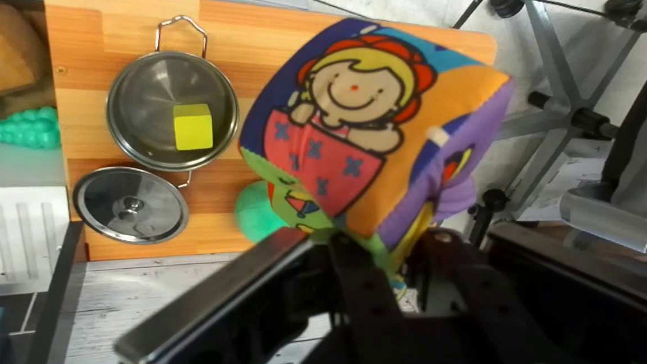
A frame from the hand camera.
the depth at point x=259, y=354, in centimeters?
9.6cm
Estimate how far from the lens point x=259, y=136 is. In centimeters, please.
14.5cm
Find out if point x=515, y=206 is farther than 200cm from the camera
no
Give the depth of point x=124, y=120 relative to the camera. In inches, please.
12.6in
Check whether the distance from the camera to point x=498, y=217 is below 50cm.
no
